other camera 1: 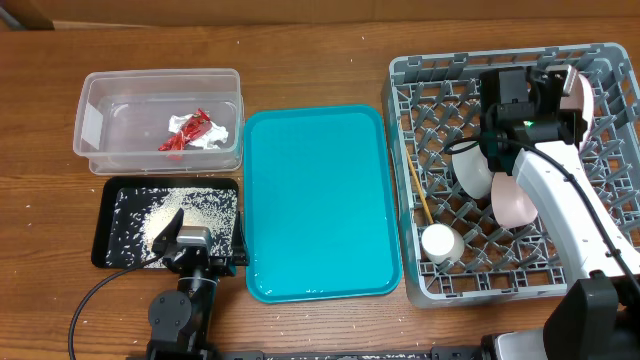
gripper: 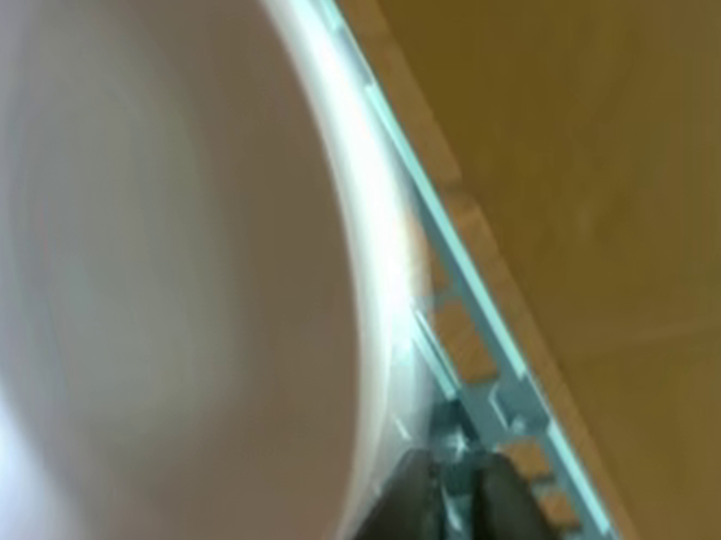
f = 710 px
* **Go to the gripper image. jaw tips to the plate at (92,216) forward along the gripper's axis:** 102 mm
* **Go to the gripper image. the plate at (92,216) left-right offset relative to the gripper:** left by 99 mm
